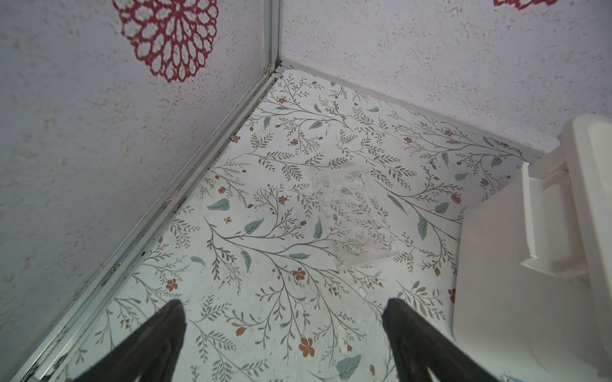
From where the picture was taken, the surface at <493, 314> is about 8.4 inches away.
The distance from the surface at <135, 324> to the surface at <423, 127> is 21.9 inches.
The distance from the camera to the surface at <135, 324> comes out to 9.7 inches.
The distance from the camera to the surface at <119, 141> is 10.9 inches.
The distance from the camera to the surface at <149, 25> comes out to 10.1 inches.
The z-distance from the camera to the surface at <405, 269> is 11.7 inches.
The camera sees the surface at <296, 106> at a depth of 17.3 inches.
